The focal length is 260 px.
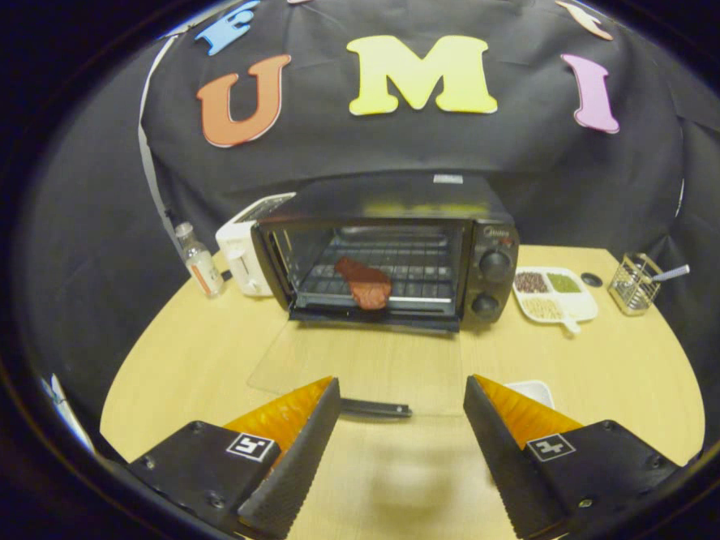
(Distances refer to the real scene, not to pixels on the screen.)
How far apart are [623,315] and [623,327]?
0.043 m

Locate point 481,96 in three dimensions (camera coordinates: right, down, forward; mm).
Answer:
(256, -484, 430)

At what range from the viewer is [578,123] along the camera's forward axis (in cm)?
37.0

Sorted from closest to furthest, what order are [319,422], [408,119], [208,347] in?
[319,422] → [208,347] → [408,119]

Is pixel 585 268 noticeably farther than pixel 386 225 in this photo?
Yes

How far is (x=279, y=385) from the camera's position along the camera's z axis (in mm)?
314

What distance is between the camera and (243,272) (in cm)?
45.9

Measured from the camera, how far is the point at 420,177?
433 mm

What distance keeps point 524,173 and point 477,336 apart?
481mm

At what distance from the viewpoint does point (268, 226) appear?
1.077 feet

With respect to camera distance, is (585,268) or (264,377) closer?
(264,377)

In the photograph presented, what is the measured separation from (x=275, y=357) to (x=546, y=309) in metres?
0.442

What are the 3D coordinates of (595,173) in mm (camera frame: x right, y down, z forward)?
(611, -317, 433)

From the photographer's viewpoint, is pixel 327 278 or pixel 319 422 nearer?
pixel 319 422

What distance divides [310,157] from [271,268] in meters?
0.393

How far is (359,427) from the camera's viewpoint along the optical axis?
0.247 metres

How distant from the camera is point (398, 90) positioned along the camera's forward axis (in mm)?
471

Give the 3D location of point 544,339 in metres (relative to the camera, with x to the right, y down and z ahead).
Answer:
(0.272, 0.120, 0.306)

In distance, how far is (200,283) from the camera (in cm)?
49.7

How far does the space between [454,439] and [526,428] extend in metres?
0.199

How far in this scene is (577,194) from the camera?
489mm

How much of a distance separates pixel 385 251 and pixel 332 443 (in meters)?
0.385

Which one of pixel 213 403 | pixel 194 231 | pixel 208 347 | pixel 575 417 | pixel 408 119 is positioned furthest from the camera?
pixel 194 231
